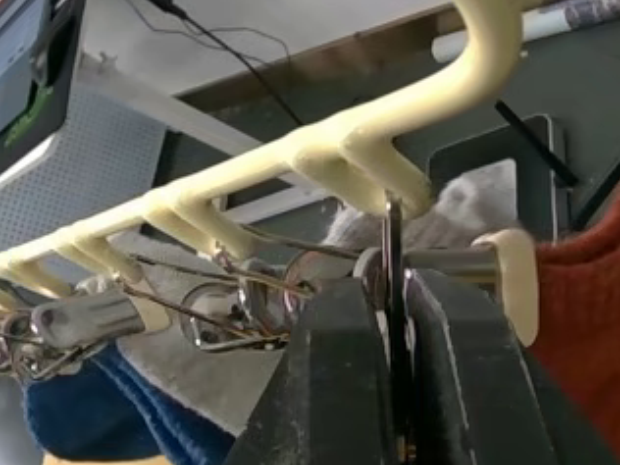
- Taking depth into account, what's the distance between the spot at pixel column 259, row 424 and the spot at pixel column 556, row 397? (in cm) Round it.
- 3cm
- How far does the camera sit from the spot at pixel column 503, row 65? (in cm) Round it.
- 9cm
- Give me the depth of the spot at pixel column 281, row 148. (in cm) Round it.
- 10cm
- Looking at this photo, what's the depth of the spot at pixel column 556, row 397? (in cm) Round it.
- 7cm
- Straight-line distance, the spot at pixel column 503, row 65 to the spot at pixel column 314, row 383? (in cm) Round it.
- 4cm
